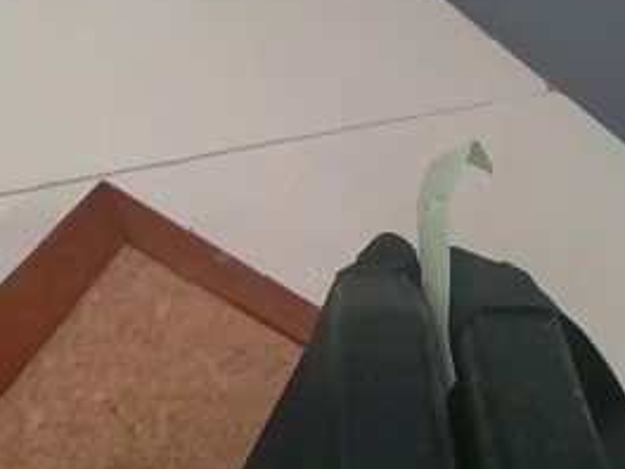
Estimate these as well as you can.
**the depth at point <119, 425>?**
0.222 m

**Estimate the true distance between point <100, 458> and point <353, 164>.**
0.212 m

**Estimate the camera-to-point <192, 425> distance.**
0.233 m

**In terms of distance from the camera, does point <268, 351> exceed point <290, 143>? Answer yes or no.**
No

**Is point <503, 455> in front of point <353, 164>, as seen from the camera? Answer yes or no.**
Yes

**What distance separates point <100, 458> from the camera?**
0.213 m

